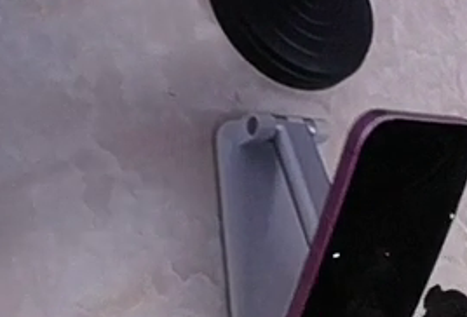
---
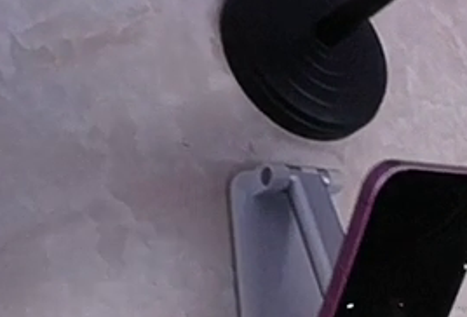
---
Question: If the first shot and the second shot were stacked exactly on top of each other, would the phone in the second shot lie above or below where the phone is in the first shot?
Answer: Below

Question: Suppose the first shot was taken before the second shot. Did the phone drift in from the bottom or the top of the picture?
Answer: The top

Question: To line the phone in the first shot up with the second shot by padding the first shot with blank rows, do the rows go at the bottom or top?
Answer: Top

